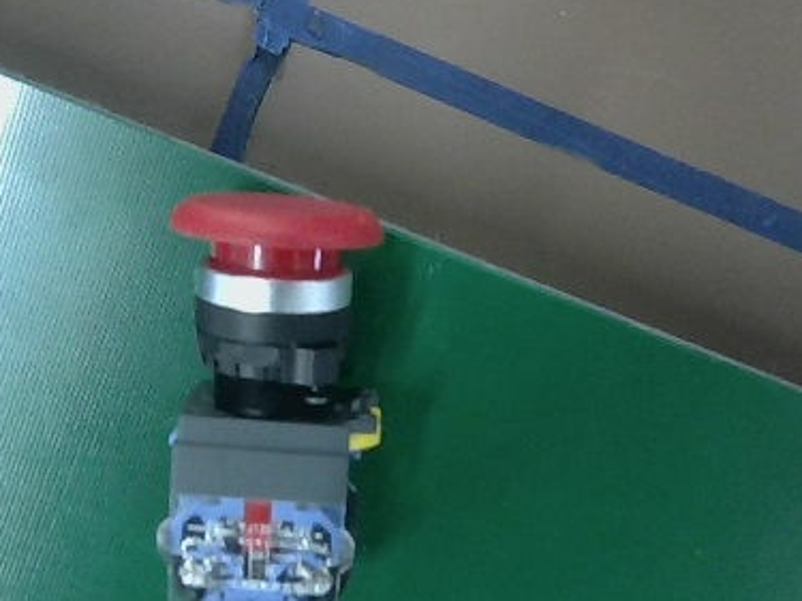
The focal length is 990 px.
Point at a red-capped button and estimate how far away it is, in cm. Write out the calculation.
Location: (266, 234)
Endpoints: (180, 235), (381, 235)
Apparent size = 381 - 180 = 201 px
Actual size ≈ 3.7 cm
Distance from the camera = focal length * actual size / apparent size = 990 * 3.7 / 201 = 18.2 cm
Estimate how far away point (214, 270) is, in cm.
18.1
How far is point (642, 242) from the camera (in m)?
0.274
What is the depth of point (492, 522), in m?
0.213
